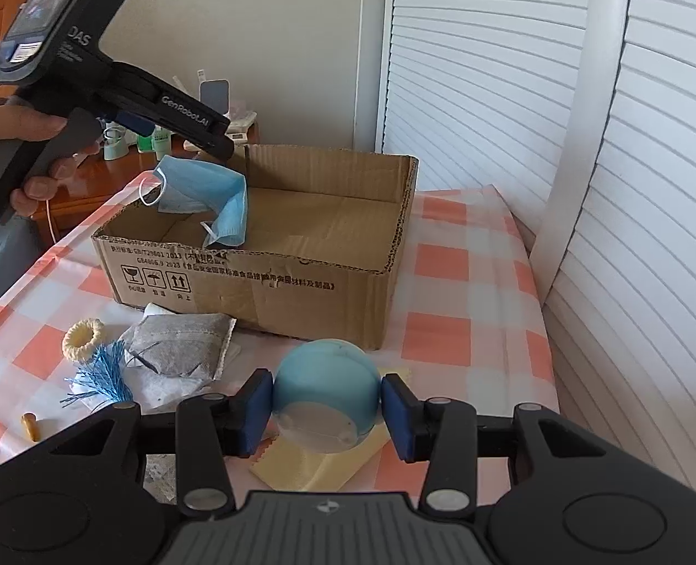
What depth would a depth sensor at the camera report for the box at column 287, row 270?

It's about 28.5 cm away.

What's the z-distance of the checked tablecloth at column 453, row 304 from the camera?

About 37.2 cm from the camera.

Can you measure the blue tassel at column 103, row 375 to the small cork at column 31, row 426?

Just about 7.6 cm.

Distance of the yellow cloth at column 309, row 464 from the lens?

Its depth is about 24.1 cm.

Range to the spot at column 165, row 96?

Roughly 20.6 cm.

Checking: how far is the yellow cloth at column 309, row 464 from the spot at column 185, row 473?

roughly 19.8 cm

